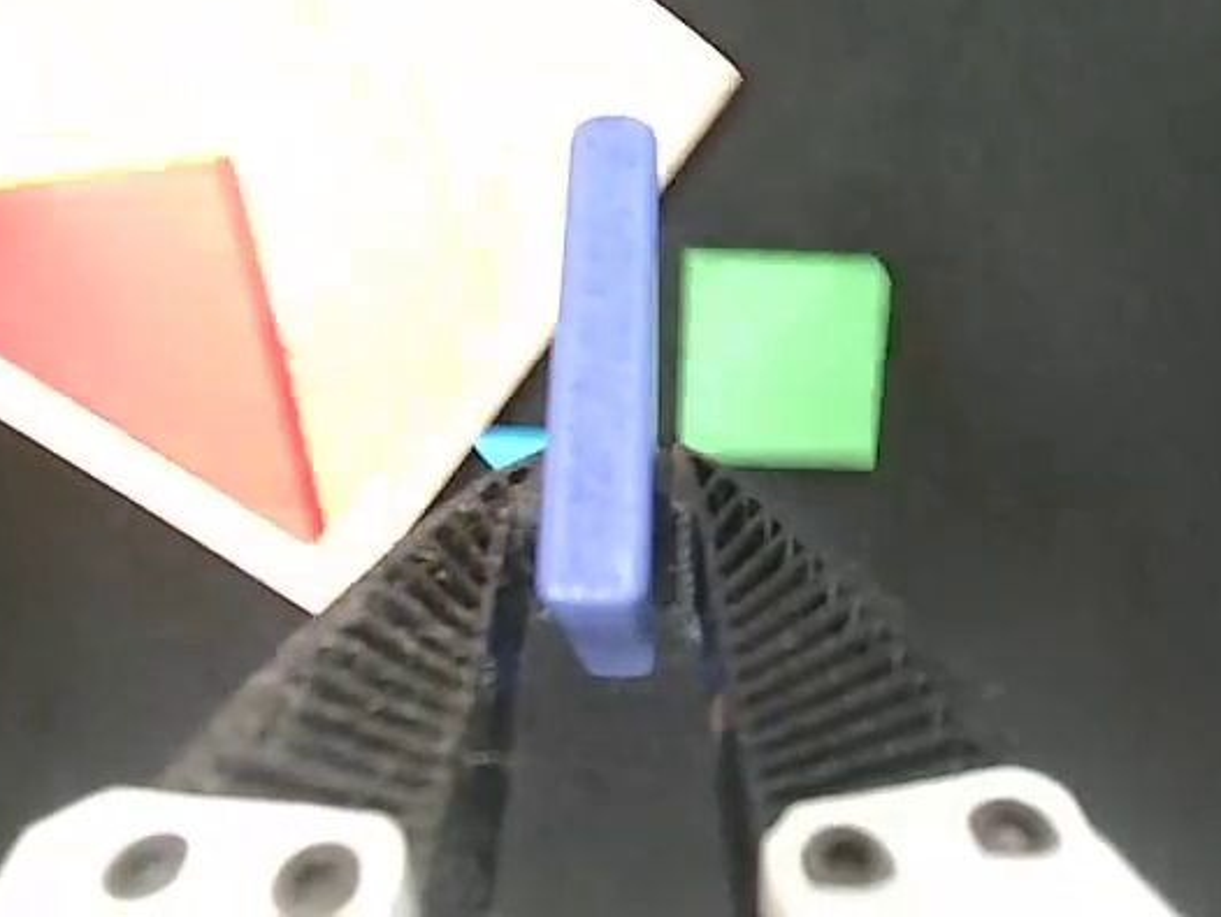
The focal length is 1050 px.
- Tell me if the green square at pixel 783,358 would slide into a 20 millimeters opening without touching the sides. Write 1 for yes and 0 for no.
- 0
